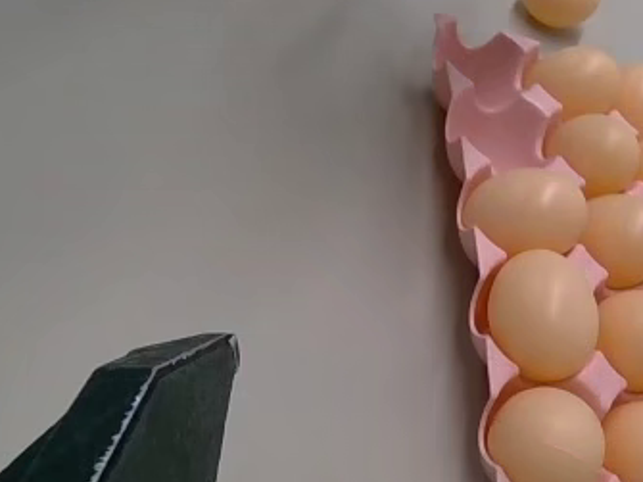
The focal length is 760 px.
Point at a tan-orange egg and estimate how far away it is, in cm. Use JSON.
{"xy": [544, 434], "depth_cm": 23.7}
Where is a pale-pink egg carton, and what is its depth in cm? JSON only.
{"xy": [498, 118], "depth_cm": 32.9}
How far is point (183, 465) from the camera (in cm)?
8.0
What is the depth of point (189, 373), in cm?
8.4
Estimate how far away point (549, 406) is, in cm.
24.4
